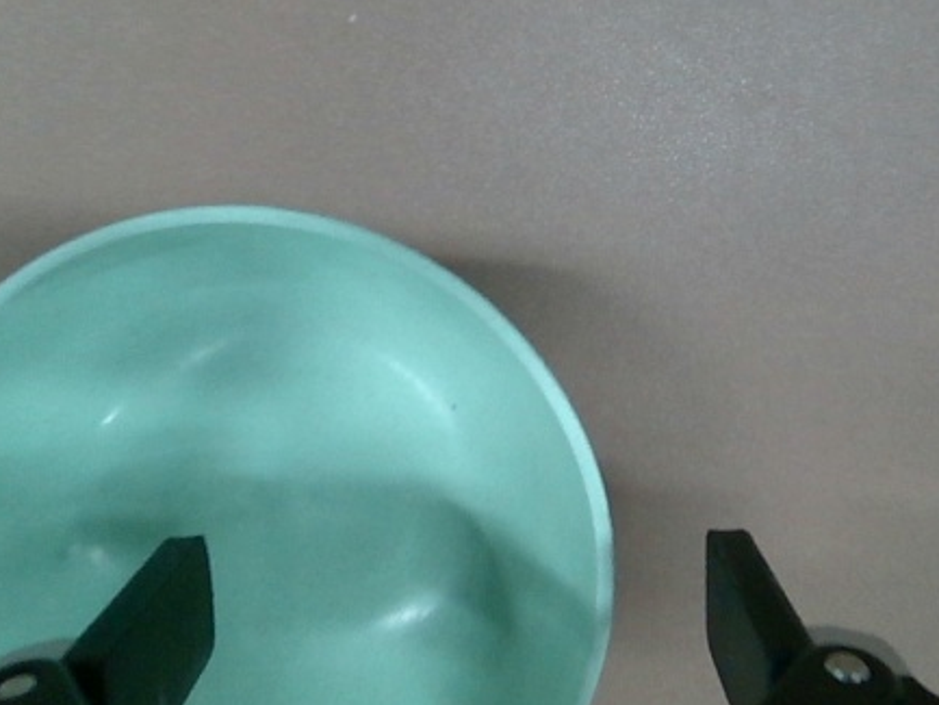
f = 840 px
my fingertips and the green bowl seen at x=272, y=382, less than 3 cm apart?

no

